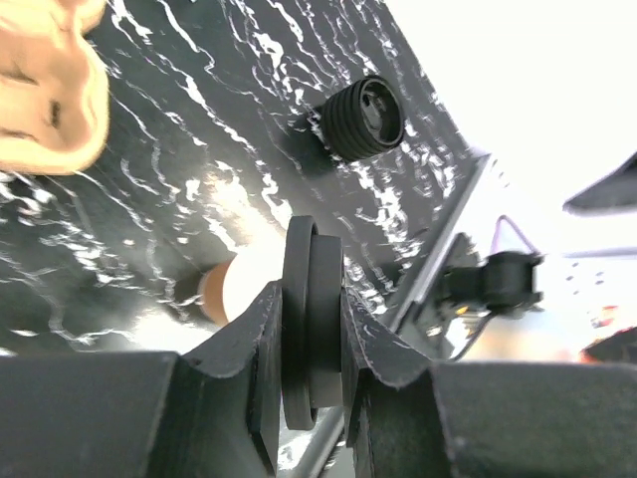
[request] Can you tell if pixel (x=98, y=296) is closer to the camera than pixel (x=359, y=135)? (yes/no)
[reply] Yes
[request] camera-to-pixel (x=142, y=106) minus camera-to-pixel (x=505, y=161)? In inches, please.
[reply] -15.8 inches
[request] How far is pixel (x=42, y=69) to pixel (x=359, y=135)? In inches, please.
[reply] 11.8 inches
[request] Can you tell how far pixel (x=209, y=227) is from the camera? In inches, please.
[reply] 15.5 inches
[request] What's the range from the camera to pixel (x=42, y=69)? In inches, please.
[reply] 11.4 inches
